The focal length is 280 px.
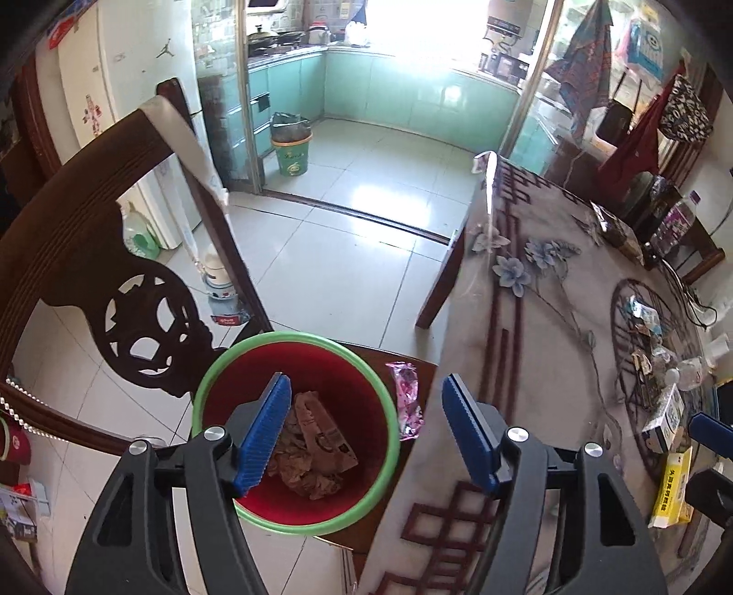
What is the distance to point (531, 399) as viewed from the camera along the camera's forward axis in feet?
0.80

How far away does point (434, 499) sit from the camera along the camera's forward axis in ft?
0.63

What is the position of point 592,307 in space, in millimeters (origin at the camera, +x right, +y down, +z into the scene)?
(338, -2, 323)

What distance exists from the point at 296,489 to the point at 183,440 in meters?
0.73

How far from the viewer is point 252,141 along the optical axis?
48.77 inches

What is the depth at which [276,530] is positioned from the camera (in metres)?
0.21

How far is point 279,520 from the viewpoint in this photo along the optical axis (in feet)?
0.76

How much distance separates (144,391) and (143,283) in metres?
0.94

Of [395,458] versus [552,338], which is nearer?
[395,458]

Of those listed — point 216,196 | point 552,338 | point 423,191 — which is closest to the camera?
point 552,338

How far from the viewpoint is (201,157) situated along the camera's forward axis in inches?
10.98

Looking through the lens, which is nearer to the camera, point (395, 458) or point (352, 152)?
point (395, 458)

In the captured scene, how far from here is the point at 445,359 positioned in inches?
11.29

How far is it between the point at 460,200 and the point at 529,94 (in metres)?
1.01

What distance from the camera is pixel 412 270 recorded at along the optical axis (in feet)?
4.24

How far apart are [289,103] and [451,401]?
2.34 metres

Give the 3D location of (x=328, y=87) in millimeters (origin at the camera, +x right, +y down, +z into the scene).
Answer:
(-355, -2037, 1985)
